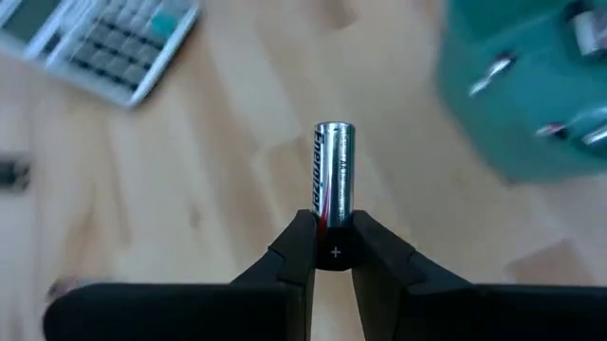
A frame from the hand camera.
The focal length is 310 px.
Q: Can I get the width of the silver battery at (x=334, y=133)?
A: 13 mm
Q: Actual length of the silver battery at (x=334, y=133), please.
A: 32 mm
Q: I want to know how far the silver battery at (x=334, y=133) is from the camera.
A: 95 mm
